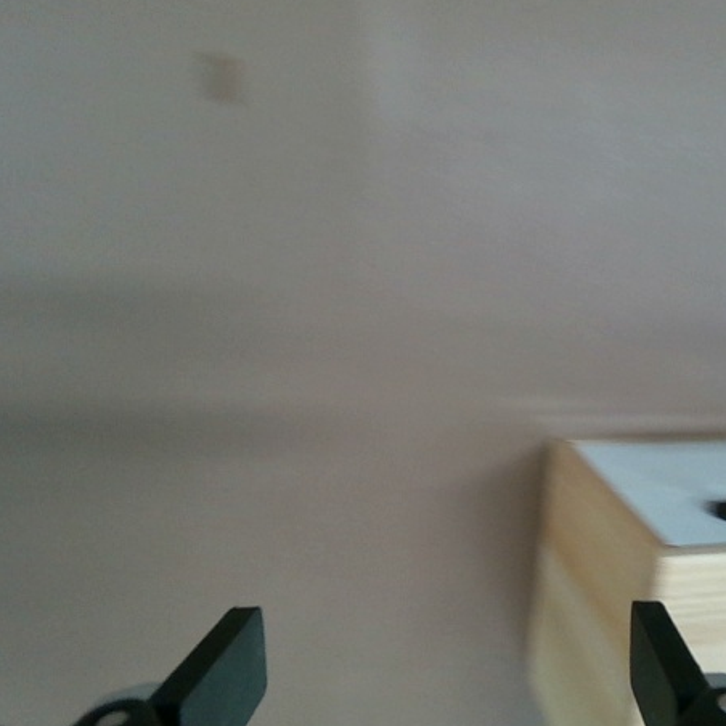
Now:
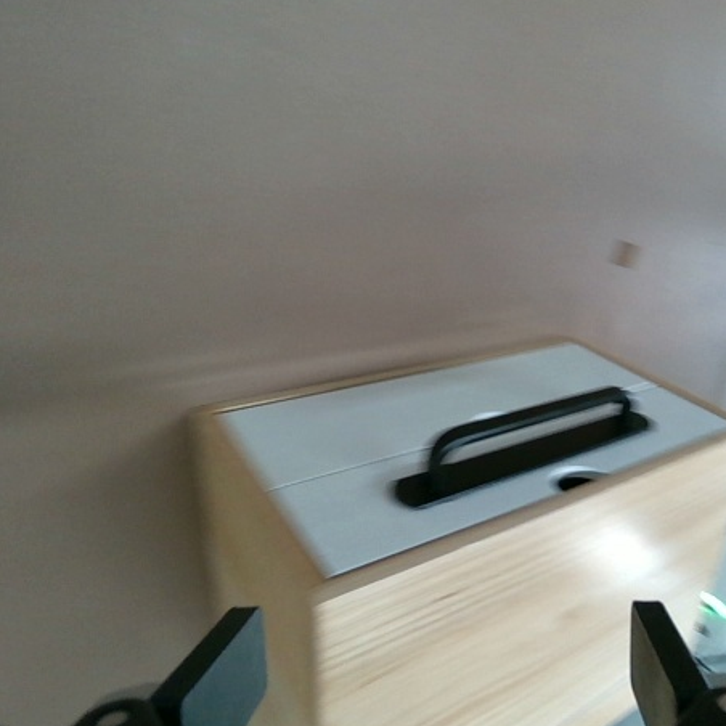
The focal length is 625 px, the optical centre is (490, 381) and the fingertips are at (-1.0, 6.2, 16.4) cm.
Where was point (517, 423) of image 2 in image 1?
out of view
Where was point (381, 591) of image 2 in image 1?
[704, 565]
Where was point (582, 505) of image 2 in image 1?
out of view
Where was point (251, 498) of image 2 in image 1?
[598, 498]
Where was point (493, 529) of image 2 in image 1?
out of view
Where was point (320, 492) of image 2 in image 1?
[654, 498]
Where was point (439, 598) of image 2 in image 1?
out of view
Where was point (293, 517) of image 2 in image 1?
[635, 508]
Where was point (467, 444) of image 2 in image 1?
out of view
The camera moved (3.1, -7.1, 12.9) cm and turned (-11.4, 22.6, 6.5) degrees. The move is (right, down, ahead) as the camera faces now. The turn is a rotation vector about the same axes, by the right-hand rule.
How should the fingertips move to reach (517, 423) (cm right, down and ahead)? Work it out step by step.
Match in image 1: out of view, so can't triangulate
Depth ≈ 36.8 cm
Right of the camera = (x − centre x) × depth / focal length = (517 − 490) × 36.8 / 625 = 1.6 cm
Down from the camera = (y − centre y) × depth / focal length = (423 − 381) × 36.8 / 625 = 2.5 cm
Offset = (right, down, depth) − fingertips = (1.6, 2.5, 36.8) − (-1.0, 6.2, 16.4) = (2.6, -3.7, 20.4) cm
Would the fingertips close on that exact spot? no
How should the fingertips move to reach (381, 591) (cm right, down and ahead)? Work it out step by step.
Match in image 1: (704, 565)
Lens distortion: small
Without the rotation = (704, 565) rotated by (11.4, -22.6, -6.5) degrees = (457, 419)
Disparity in y = 419 − 591 = -172 px
Pixels from centre = 419 − 381 = 38 px
Depth = (focal length × move down − pixels from centre × move ahead) / disparity = (625 × (-7.1) − 38 × 12.9) / (-172) = (-4437.5 − 490.2) / (-172) = -4927.7 / (-172) = 28.6 cm
Right of the camera = (x − centre x) × depth / focal length = (381 − 490) × 28.6 / 625 = -5.0 cm
Down from the camera = (y − centre y) × depth / focal length = (591 − 381) × 28.6 / 625 = 9.6 cm
Offset = (right, down, depth) − fingertips = (-5.0, 9.6, 28.6) − (-1.0, 6.2, 16.4) = (-4.0, 3.4, 12.2) cm
Would the fingertips close on that exact spot? no
